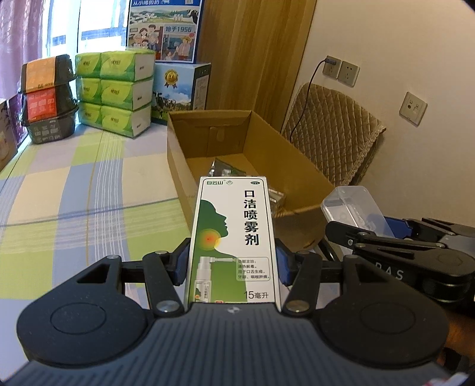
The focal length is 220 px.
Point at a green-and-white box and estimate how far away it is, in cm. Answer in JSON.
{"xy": [233, 260], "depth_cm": 12.6}
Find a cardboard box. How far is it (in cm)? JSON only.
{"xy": [238, 137], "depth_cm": 56.2}
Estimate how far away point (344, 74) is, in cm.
70.1
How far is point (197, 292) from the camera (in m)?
0.111
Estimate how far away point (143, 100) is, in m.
0.555
